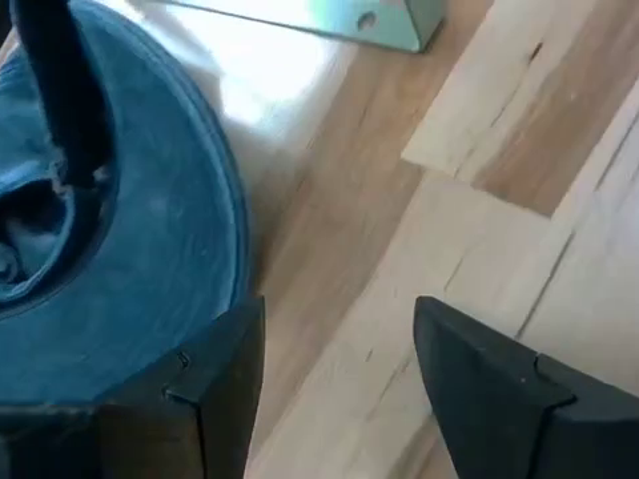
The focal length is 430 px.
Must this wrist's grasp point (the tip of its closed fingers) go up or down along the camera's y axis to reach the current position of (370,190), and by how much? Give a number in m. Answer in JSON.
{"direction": "up", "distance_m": 0.034}

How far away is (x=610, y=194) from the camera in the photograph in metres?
0.099

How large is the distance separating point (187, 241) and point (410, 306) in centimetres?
8.2

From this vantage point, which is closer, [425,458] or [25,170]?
[425,458]

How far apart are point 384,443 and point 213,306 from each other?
0.066 meters

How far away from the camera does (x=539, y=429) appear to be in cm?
5.9

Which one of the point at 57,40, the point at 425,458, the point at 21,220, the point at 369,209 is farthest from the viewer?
the point at 21,220

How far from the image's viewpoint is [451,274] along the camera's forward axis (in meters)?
0.111

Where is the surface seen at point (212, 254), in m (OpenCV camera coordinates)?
(-0.037, 0.005, 0.145)

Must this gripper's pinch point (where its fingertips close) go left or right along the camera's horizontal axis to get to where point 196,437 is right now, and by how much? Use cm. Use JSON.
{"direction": "left", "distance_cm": 2.0}

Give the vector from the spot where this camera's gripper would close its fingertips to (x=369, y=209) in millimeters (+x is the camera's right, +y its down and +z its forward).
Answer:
(10, -29, 18)

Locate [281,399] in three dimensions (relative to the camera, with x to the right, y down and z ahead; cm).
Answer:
(-1.1, 4.7, 12.5)

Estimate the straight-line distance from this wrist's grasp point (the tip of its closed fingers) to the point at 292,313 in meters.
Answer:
0.025

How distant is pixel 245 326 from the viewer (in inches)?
3.26

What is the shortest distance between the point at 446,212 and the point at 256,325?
2.34 inches

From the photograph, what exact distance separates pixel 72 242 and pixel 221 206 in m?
0.075

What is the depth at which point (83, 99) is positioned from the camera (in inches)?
6.52

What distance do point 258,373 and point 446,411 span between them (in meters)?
0.040

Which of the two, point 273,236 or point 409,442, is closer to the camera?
point 409,442

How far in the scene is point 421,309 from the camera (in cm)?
9.7

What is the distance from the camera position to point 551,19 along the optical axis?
0.116m

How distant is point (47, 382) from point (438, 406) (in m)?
0.142

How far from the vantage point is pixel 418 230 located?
0.389 feet

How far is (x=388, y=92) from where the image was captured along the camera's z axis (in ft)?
0.442

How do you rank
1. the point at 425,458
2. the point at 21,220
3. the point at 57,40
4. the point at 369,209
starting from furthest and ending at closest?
1. the point at 21,220
2. the point at 57,40
3. the point at 369,209
4. the point at 425,458

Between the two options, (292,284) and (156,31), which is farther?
(156,31)

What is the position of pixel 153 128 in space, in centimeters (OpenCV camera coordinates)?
(-6.5, -4.4, 16.6)
